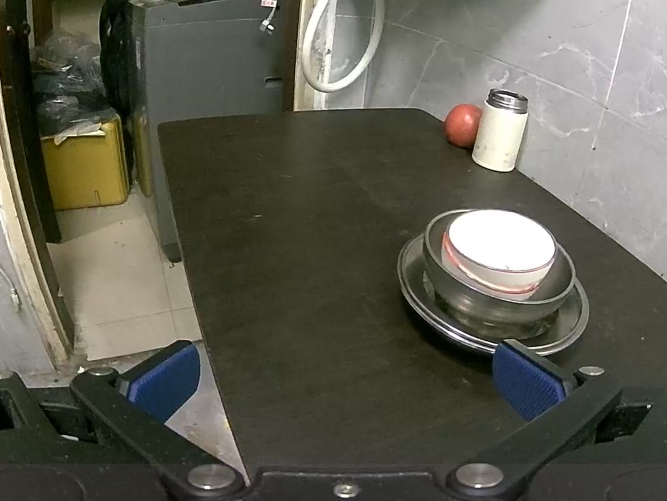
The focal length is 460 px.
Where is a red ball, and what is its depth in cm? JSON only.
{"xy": [461, 123], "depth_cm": 64.9}
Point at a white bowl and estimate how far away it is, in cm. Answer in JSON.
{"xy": [501, 250], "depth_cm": 33.1}
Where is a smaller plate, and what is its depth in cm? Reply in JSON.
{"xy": [570, 322], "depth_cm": 33.1}
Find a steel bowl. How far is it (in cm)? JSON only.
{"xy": [481, 305], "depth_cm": 31.5}
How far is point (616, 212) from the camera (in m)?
0.491
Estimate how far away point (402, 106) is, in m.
0.890
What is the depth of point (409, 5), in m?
0.801
